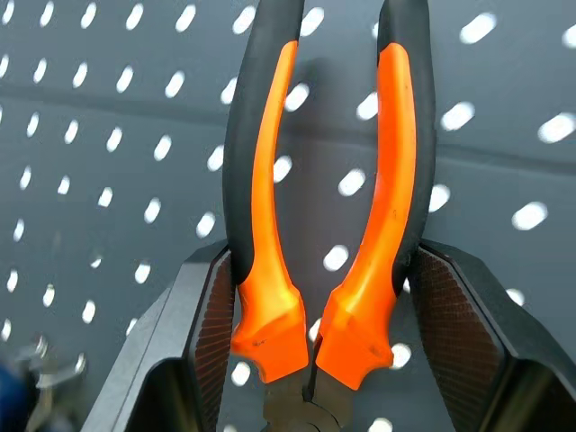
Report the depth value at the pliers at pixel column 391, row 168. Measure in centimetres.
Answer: Around 8.5 cm.
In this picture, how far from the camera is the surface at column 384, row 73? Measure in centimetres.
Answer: Approximately 8.7 cm.
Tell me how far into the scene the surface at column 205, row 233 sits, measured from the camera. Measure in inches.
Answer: It's 5.2 in away.
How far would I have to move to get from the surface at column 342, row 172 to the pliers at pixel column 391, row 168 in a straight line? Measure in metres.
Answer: Approximately 0.034 m.
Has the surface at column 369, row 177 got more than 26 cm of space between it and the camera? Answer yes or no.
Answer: No.
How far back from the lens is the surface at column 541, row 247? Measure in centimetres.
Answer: About 10.2 cm.
